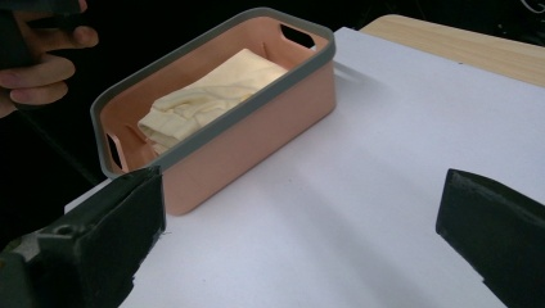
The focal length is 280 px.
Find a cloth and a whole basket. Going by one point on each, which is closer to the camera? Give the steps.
Cloth: at (208, 96), depth ~ 33.5 cm
Whole basket: at (257, 125), depth ~ 28.4 cm
Comparison: 28.4 < 33.5
Closer to the camera: whole basket
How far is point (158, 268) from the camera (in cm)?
27.5
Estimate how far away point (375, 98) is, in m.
0.340
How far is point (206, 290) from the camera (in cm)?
24.8
